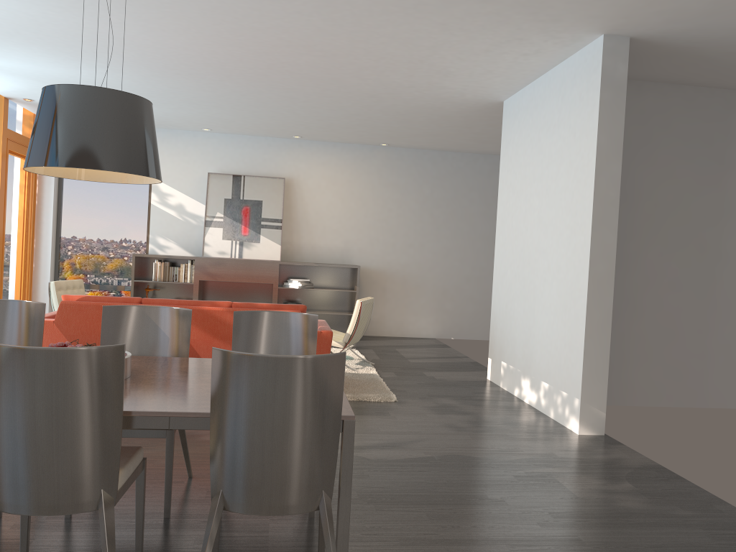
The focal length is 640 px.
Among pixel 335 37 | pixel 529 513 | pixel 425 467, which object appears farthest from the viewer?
pixel 335 37

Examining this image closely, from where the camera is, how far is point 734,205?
630cm

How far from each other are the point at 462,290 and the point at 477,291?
0.27m

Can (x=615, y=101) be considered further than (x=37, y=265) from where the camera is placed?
No

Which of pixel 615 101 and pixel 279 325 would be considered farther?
pixel 615 101

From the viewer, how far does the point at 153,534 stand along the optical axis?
2.89m

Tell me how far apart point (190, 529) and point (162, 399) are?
85cm

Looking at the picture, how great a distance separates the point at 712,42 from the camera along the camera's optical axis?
16.4ft

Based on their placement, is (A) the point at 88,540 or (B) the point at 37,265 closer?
(A) the point at 88,540

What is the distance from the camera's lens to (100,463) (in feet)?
7.15

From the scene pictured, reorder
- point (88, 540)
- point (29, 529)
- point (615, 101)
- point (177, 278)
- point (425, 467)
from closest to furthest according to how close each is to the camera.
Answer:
point (29, 529), point (88, 540), point (425, 467), point (615, 101), point (177, 278)

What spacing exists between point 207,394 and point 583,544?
1915mm

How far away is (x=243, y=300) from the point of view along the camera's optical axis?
9.64 meters

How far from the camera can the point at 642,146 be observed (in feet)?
20.2

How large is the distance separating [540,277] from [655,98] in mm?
2095

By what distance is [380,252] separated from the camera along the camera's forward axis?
34.7 feet

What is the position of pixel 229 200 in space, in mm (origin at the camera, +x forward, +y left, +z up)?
(10014, 2174, 1093)

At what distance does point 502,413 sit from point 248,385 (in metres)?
3.90

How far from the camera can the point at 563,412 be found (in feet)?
17.4

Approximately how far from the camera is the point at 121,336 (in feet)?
11.6

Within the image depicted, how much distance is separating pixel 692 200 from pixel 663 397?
77.1 inches

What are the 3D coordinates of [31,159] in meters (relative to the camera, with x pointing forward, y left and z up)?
(2.60, 1.38, 0.45)

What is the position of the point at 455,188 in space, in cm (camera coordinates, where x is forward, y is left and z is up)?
(1072, -147, 138)
